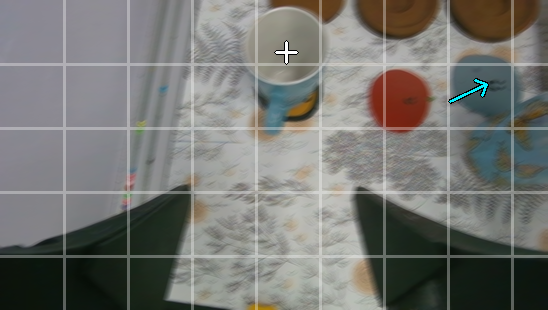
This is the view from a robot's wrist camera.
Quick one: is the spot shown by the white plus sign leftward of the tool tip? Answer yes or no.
no
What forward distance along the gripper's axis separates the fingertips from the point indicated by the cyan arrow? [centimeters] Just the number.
22
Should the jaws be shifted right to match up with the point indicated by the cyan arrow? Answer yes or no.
yes
